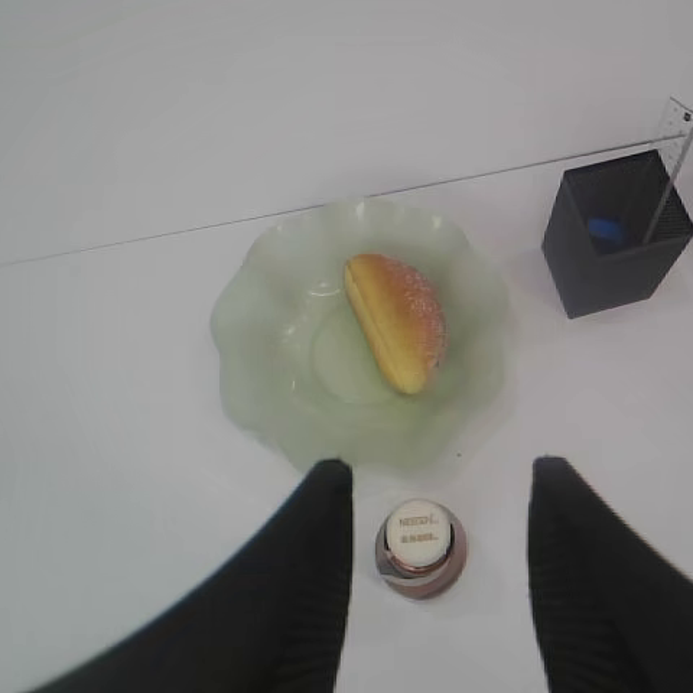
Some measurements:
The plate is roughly 210 millimetres across.
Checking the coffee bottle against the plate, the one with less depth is the coffee bottle.
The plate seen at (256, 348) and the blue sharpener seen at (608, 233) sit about 283 millimetres from each other.
